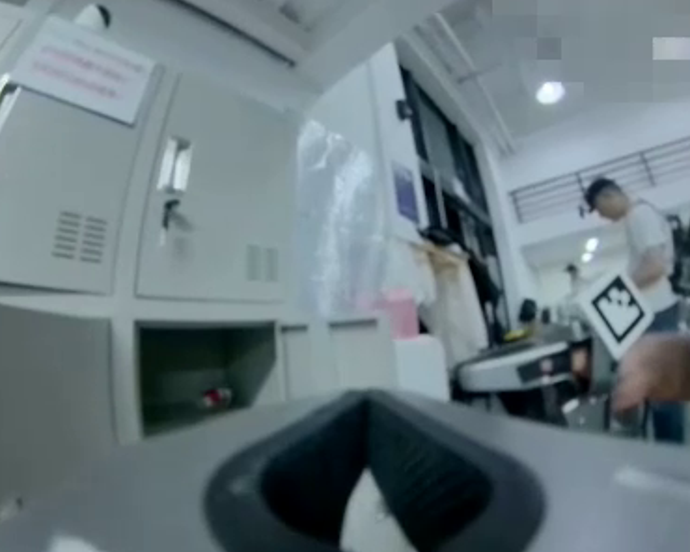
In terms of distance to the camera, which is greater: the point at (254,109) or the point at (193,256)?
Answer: the point at (254,109)
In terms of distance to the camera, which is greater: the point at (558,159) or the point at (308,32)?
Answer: the point at (558,159)
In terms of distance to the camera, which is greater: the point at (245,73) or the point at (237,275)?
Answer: the point at (245,73)
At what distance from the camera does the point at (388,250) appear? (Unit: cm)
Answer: roughly 117.4 cm
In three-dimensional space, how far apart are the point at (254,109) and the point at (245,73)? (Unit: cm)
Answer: roughly 82.7 cm
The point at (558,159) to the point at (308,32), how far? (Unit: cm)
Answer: roughly 629.8 cm
